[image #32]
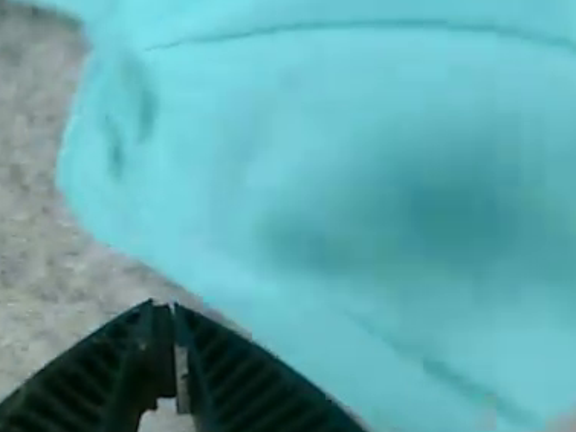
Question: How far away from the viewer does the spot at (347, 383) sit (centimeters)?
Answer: About 17.0 cm

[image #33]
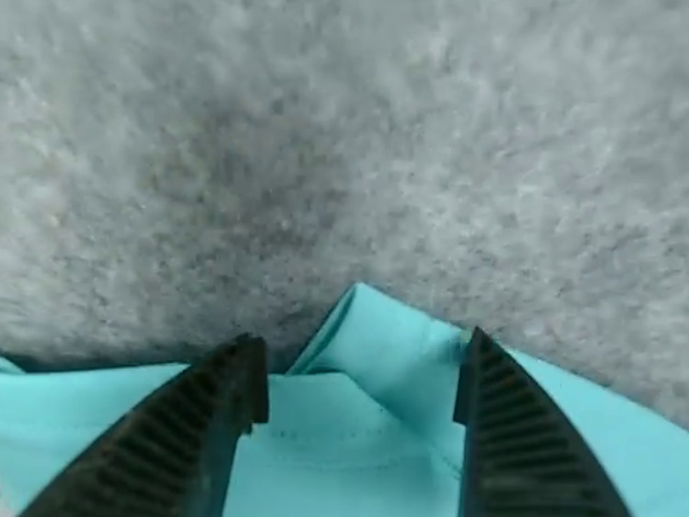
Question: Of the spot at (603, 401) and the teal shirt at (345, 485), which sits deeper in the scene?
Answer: The teal shirt at (345, 485)

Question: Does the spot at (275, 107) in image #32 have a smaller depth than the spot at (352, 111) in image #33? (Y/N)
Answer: N

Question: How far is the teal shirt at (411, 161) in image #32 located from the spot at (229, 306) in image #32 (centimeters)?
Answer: About 5.4 cm

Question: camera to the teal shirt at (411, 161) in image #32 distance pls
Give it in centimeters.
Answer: About 13.8 cm

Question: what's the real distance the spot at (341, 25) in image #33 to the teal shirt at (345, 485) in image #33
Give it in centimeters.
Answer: About 11.4 cm

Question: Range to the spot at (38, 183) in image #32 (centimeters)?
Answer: About 14.7 cm

